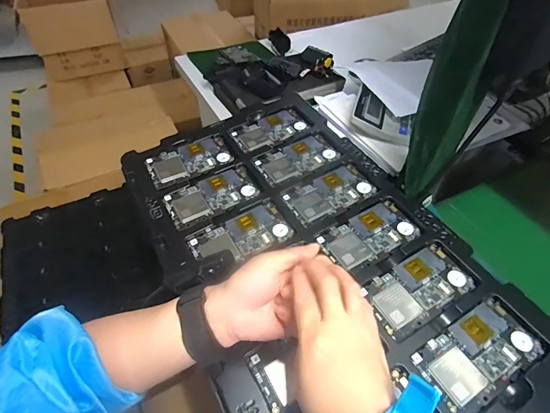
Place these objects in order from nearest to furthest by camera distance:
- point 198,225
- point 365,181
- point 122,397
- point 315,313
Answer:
point 315,313 < point 122,397 < point 198,225 < point 365,181

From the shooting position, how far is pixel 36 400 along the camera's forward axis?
0.24 m

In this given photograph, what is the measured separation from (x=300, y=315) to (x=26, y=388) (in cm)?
21.1

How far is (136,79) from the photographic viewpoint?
1644 millimetres

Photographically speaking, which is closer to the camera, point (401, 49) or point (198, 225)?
point (198, 225)

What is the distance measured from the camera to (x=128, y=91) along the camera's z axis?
1.49 meters

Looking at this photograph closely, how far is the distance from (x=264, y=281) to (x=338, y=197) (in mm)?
215

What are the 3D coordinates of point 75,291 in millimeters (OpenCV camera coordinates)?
(-433, 184, 718)

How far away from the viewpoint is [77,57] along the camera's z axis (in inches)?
57.62

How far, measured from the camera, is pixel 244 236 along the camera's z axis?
0.43m

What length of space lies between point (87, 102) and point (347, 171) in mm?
1402

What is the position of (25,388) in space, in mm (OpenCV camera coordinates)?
(-185, 135, 246)

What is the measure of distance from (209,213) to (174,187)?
0.241ft

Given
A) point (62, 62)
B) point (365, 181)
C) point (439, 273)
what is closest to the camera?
point (439, 273)

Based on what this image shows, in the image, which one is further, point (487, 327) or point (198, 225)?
point (198, 225)

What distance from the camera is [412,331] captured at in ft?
1.15

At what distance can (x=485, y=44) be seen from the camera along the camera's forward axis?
0.33 meters

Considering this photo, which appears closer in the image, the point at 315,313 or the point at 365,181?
the point at 315,313

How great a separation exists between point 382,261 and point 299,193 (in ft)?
0.48

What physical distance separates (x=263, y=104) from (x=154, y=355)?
0.44m

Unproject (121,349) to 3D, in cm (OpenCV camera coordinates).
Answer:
(-13.1, 12.3, 28.3)

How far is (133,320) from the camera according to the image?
298mm

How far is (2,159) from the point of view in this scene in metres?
1.54
